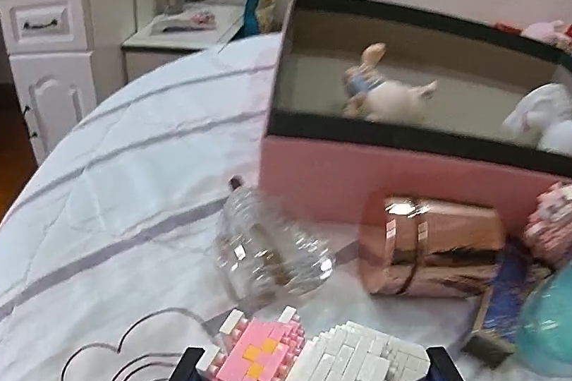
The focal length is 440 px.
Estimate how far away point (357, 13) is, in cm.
35.2
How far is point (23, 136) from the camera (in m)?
1.40
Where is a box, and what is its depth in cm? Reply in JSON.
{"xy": [323, 163], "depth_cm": 19.7}
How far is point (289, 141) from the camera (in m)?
0.19
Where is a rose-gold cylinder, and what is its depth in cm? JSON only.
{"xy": [421, 246], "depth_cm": 16.8}
